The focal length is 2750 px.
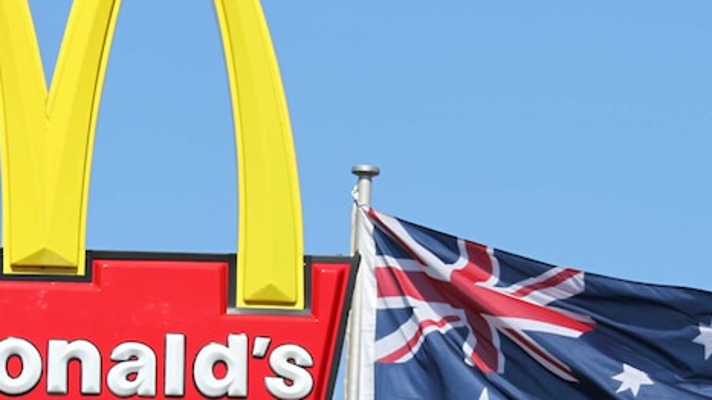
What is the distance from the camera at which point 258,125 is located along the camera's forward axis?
47.6 ft

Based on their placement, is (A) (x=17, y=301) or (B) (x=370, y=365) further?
(B) (x=370, y=365)

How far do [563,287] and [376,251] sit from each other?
54.0 inches

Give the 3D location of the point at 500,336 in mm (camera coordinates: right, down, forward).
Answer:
(1031, 977, 19677)

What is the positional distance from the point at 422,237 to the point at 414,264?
0.22 metres

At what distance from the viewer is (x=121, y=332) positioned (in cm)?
1432

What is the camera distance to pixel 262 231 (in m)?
14.4

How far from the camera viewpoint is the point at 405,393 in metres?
19.3

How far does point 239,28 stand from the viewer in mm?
14639

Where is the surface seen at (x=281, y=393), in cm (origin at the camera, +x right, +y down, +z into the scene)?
(-39, 101, 1433)

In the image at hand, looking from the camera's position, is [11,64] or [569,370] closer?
[11,64]

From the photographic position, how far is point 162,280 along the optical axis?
14397mm

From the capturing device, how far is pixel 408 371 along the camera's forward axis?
19.4 m

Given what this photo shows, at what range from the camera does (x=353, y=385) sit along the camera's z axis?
62.7 ft

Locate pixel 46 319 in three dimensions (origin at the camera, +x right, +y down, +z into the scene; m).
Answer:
(-1.61, 0.63, 14.29)

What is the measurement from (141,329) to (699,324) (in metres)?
6.72

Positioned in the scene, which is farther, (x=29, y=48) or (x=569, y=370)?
(x=569, y=370)

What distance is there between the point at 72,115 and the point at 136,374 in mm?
1433

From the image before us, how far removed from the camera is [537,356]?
64.5 feet

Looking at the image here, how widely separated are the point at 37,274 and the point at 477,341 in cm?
589

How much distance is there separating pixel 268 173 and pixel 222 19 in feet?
2.89
